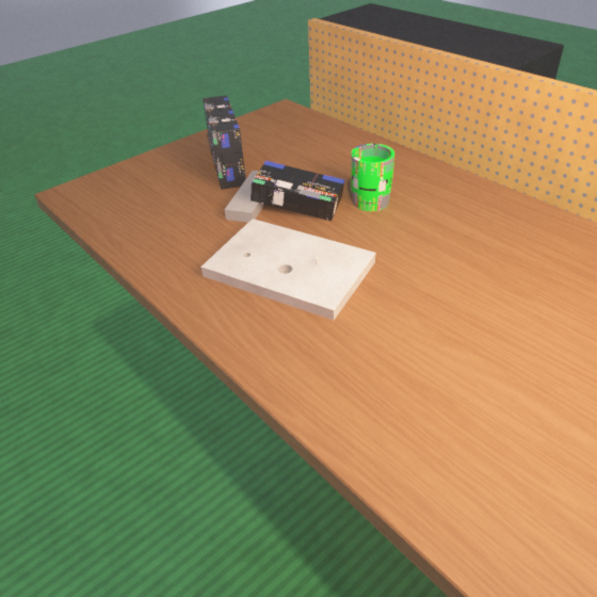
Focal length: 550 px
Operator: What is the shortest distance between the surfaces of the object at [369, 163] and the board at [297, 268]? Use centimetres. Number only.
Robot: 12.1
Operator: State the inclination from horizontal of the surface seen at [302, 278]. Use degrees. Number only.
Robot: 0
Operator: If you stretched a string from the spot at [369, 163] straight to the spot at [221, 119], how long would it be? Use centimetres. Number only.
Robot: 28.4
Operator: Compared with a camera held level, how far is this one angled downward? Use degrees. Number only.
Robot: 41
